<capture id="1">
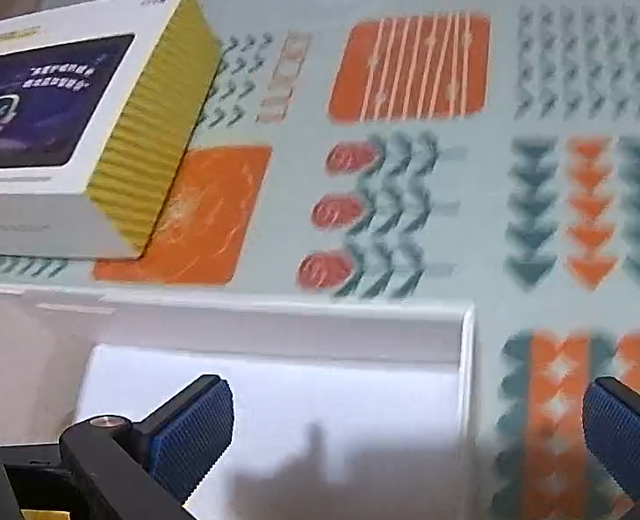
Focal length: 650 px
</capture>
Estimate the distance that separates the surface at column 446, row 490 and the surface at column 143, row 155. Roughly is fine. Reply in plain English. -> Measured point to point, the surface at column 446, row 490 and the surface at column 143, row 155 are 26 centimetres apart.
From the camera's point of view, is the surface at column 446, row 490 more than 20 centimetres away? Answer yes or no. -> yes
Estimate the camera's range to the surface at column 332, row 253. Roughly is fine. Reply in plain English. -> Judging by eye, the surface at column 332, row 253 is 36 centimetres from the camera.
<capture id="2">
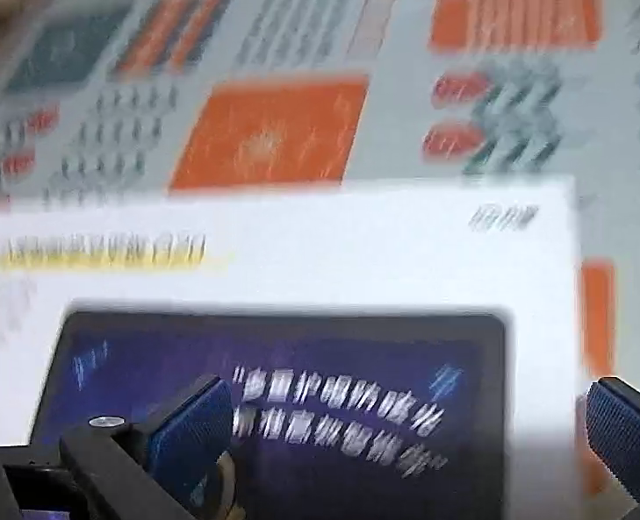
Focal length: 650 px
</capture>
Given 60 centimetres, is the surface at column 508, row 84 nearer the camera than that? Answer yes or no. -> yes
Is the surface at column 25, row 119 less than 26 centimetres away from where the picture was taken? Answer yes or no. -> no
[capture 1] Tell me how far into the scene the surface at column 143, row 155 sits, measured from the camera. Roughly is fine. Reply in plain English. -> Looking through the camera, the surface at column 143, row 155 is about 38 centimetres away.
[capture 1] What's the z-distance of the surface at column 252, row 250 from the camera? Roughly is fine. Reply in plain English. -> The distance between the lens and the surface at column 252, row 250 is 38 centimetres.
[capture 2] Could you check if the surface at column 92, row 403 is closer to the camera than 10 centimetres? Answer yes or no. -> no
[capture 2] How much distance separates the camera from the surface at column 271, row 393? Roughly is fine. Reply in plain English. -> The surface at column 271, row 393 has a depth from the camera of 19 centimetres.
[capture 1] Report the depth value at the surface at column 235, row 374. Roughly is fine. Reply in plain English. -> The surface at column 235, row 374 sits 32 centimetres from the camera.
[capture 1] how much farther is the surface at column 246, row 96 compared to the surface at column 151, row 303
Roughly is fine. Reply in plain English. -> Taking the surface at column 151, row 303 as the reference, the surface at column 246, row 96 is farther away by 16 centimetres.
